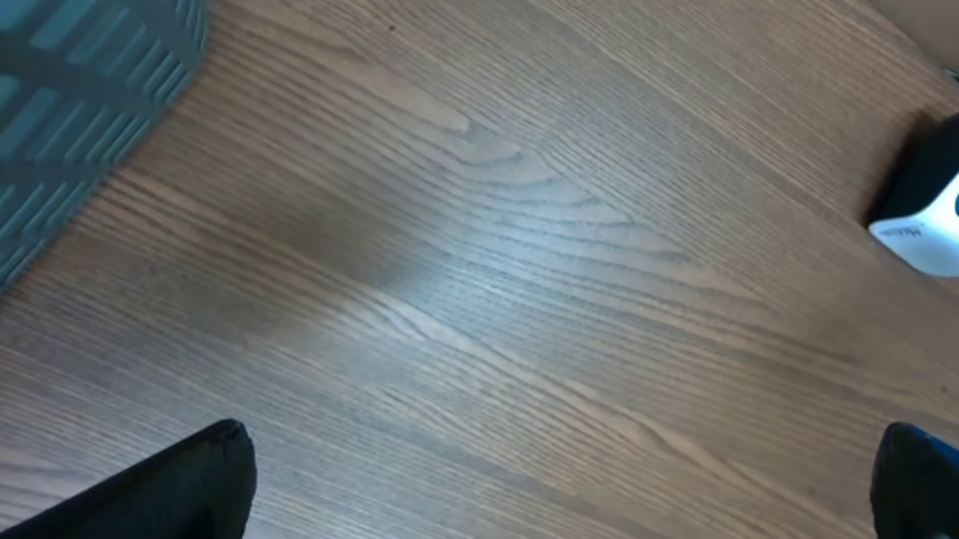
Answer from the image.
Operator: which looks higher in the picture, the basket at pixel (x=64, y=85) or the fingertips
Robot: The basket at pixel (x=64, y=85)
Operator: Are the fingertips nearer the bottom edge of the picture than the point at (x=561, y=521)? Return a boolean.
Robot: False
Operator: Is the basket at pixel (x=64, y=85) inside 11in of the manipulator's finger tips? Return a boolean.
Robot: True
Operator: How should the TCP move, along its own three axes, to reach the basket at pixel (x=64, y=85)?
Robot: 6.4in to the left, 1.4in up, 5.0in forward
